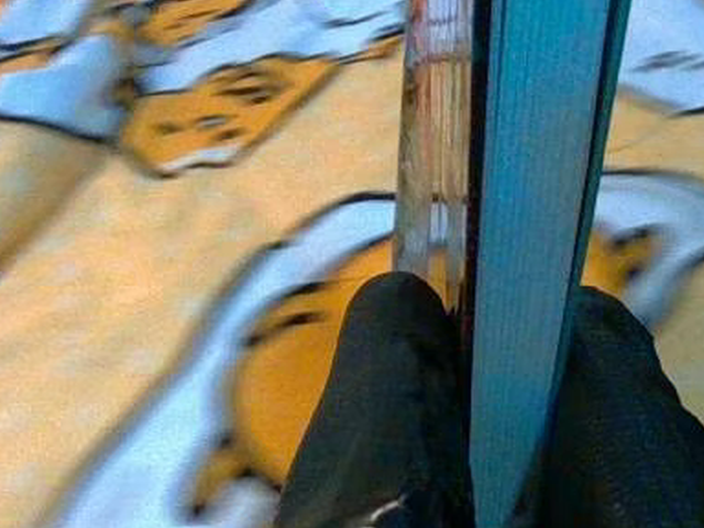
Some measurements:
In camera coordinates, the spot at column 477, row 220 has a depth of 62mm.
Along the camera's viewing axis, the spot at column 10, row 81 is 409mm out.
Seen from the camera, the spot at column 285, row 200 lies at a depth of 343mm.
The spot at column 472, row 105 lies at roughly 60mm from the camera.
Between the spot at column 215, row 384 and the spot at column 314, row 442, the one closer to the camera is the spot at column 314, row 442.
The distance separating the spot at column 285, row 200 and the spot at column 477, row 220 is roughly 285mm.
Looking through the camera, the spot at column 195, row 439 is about 258mm away.
